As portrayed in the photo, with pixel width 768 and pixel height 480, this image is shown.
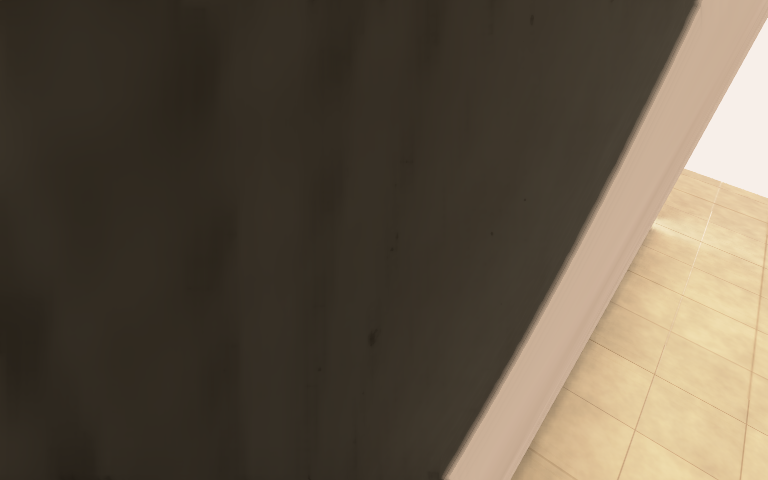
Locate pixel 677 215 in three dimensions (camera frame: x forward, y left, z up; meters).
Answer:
(3.542, -2.161, 0.180)

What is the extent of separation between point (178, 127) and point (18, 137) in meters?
0.03

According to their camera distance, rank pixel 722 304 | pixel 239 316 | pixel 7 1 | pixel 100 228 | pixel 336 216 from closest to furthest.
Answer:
1. pixel 7 1
2. pixel 100 228
3. pixel 239 316
4. pixel 336 216
5. pixel 722 304

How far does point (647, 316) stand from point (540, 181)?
247.8cm

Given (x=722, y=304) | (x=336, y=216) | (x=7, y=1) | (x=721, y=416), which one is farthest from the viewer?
(x=722, y=304)

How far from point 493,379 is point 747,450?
178.8 cm

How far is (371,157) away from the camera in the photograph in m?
0.20

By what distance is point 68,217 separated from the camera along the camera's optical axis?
0.346 ft

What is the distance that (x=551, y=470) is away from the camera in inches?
69.10

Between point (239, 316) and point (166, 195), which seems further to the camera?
point (239, 316)

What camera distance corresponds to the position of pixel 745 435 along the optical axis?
2002mm

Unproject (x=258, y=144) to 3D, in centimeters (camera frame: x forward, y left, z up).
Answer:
(14.1, 3.7, 2.8)

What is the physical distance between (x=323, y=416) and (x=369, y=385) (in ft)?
0.16

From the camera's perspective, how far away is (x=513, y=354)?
922mm

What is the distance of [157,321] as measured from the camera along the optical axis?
14.1 centimetres

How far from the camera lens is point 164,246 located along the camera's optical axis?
130mm

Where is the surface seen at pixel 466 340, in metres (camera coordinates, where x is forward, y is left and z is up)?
(0.508, -0.087, -0.106)

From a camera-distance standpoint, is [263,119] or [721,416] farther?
[721,416]

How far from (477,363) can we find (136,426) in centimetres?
52.9

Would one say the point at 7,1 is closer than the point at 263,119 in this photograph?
Yes

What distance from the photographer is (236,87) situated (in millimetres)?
126

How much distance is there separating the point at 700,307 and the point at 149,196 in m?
3.16

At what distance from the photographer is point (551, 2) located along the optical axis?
0.905ft
